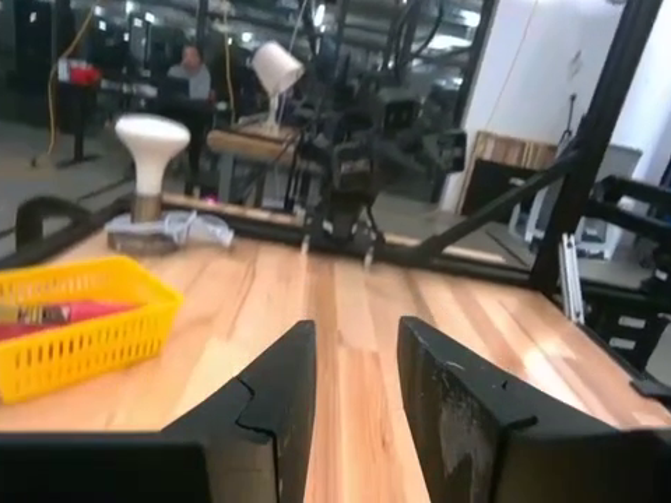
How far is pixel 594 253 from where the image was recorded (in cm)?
307.6

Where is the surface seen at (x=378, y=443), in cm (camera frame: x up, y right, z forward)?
(-15.3, 3.4, 35.9)

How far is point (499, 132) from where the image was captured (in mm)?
4271

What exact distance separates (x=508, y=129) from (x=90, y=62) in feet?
12.76

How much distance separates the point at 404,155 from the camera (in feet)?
1.81

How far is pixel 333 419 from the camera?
1.226ft

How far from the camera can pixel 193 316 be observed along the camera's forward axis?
1.595ft

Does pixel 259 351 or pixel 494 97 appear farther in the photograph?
pixel 494 97

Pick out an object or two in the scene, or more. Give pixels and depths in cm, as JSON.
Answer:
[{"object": "lamp", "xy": [151, 147], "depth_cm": 57.9}]

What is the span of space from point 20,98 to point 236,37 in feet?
7.23

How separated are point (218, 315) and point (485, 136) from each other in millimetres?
4214

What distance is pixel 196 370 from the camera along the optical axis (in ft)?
1.31

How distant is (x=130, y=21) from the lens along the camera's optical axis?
3.95 metres

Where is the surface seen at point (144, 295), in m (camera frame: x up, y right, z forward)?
(-0.043, -0.185, 0.432)

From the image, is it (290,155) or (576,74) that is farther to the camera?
(576,74)

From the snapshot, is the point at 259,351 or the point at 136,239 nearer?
the point at 259,351

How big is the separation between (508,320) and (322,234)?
1.053ft

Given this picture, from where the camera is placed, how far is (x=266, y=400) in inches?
2.55
